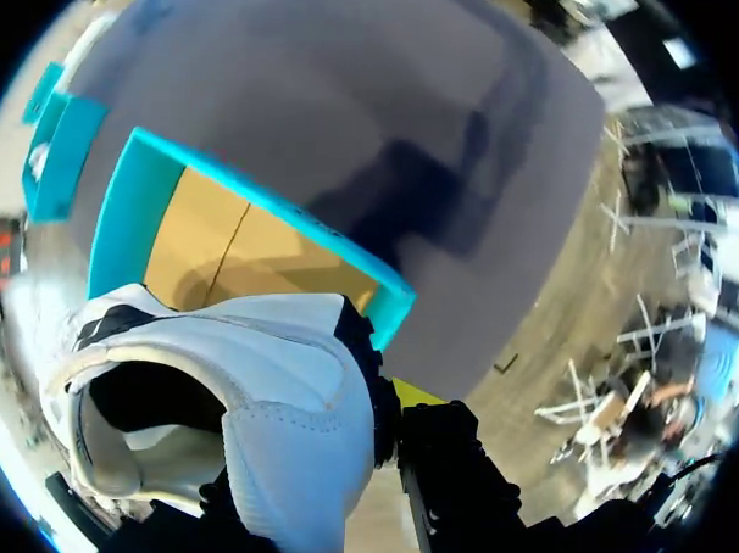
pixel (579,260) distance from lens ... 116 cm.
farther of pixel (454,373) and pixel (494,457) ... Pixel (494,457).
measured depth of pixel (348,132) ... 31 cm.
